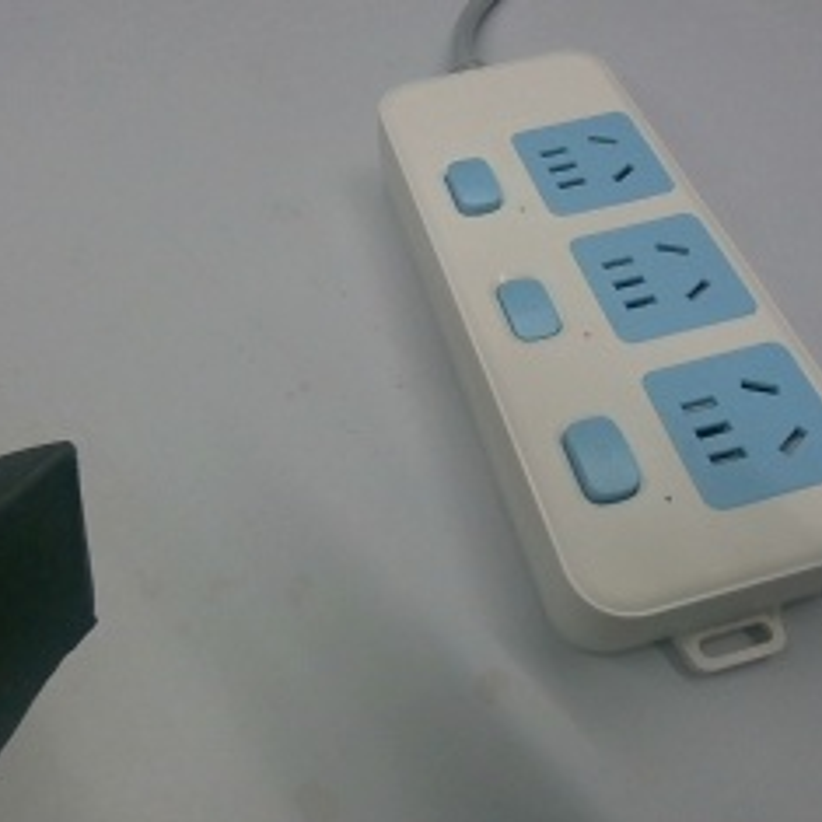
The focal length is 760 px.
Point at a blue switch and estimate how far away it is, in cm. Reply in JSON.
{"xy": [603, 459], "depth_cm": 15.3}
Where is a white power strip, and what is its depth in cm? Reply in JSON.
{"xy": [669, 428], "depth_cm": 15.8}
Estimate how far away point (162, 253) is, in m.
0.233
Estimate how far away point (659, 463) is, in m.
0.154
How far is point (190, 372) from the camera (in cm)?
20.9
